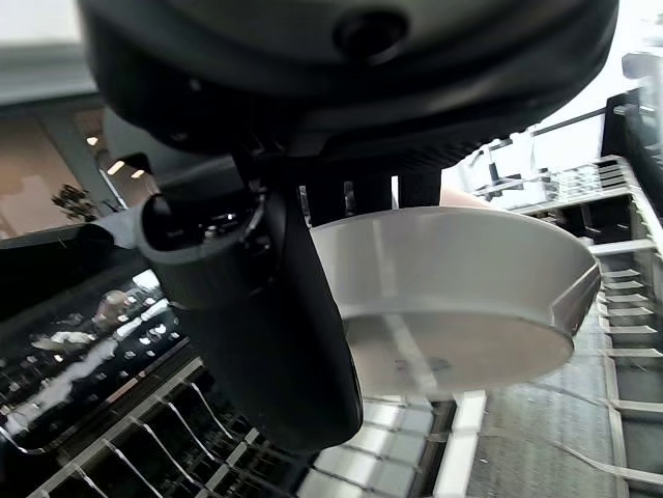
Which is farther out, the point at 387,301 or the point at 367,113?
Answer:
The farther one is the point at 387,301.
Give me the depth of the point at 148,67. In cm, please. No need to be exact.
Answer:
I'd estimate 4 centimeters.
Which is at less depth: the point at 110,119 or the point at 343,442?
Answer:
I'd say the point at 110,119.
Determine the distance from the point at 367,113 to the point at 334,410. In cm, please. No need to be exact.
Answer:
Somewhere around 6 centimeters.
